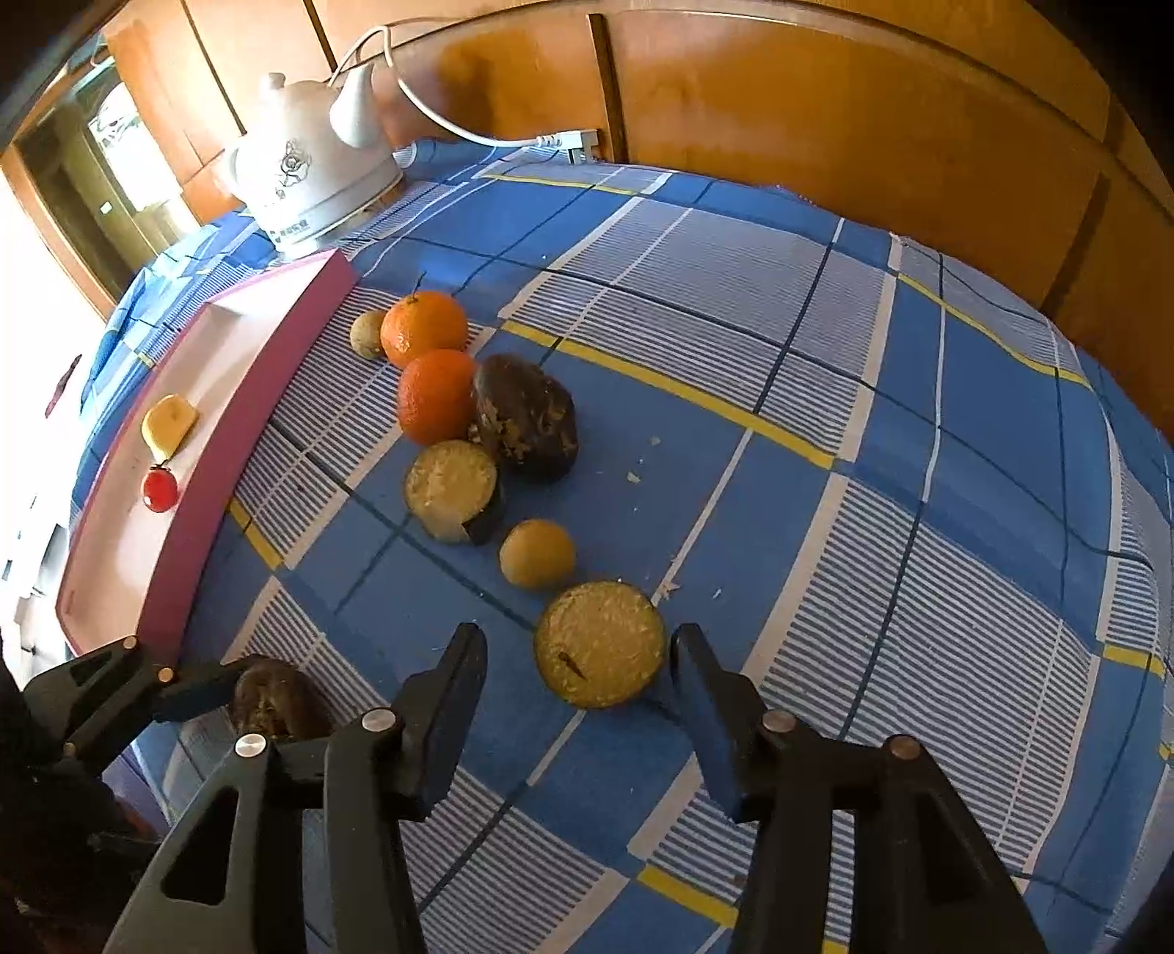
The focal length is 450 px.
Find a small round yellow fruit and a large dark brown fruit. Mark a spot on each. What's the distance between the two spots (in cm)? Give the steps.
Small round yellow fruit: pixel (536, 558), depth ~ 13.6 cm
Large dark brown fruit: pixel (527, 432), depth ~ 13.8 cm
Gap in the image plane ~ 3.9 cm
Depth gap = 13.8 - 13.6 = 0.2 cm
Straight-line distance = sqrt(gap in the image plane**2 + depth gap**2) = sqrt(3.9**2 + 0.2**2) = 3.9 cm
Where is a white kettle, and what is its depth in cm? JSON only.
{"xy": [332, 177], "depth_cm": 26.1}
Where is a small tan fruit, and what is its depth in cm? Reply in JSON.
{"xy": [365, 332], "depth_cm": 19.5}
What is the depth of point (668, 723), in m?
0.124
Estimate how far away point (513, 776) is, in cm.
12.2
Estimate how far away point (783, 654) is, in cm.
12.7
